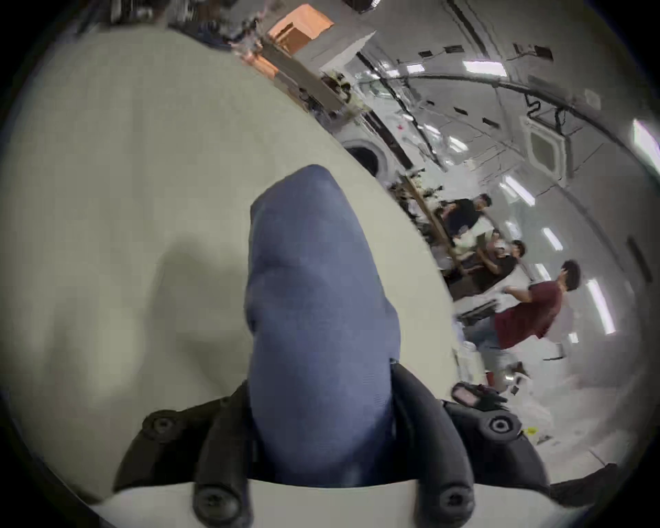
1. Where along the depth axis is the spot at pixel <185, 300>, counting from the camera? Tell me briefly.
It's about 110 mm away.
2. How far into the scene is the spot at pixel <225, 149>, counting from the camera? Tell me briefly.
The spot at pixel <225, 149> sits about 202 mm away.
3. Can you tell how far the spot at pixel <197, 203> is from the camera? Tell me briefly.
It's 144 mm away.
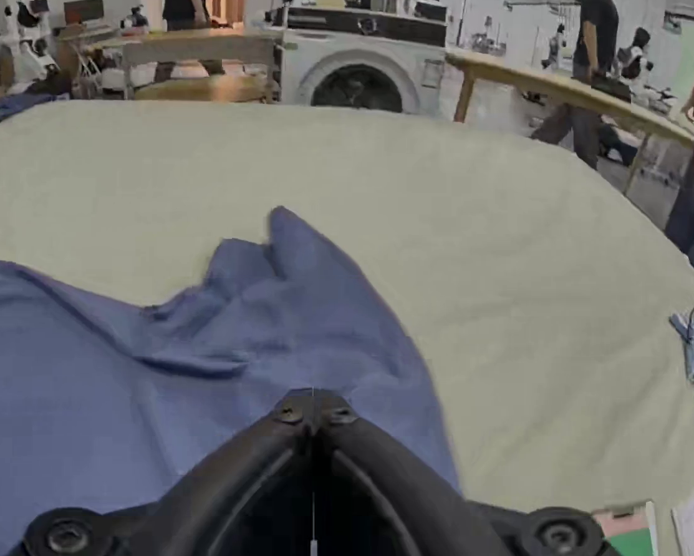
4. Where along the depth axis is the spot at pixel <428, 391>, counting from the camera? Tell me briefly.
It's about 244 mm away.
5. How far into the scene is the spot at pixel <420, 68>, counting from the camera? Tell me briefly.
The spot at pixel <420, 68> sits about 1094 mm away.
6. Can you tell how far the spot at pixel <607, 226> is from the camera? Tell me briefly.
It's 532 mm away.
